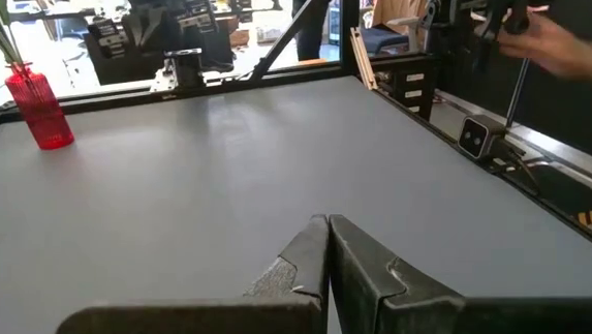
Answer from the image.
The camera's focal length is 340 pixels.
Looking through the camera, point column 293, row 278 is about 6.5 centimeters away.
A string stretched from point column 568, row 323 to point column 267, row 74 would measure 78.5 centimeters.
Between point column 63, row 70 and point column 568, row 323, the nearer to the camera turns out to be point column 568, row 323.
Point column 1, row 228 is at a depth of 37.3 centimeters.
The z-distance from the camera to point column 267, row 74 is 77.8 centimeters.
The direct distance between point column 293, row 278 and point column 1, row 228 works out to 45.6 centimeters.
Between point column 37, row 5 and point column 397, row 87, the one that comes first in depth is point column 397, row 87.
